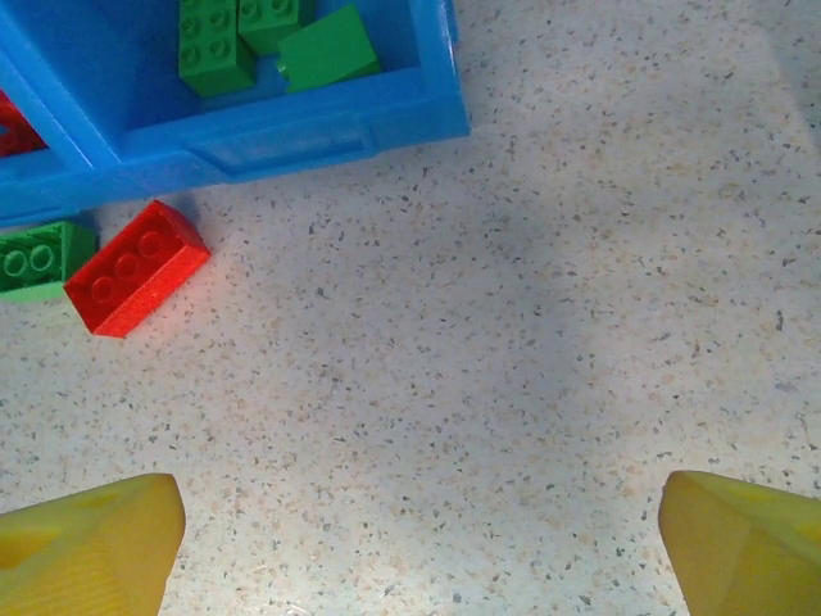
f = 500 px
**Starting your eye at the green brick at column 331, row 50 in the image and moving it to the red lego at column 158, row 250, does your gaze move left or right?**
Left.

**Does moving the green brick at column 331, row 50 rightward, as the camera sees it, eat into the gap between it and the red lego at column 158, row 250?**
No.

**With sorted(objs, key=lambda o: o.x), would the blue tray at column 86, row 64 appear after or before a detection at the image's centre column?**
Before.

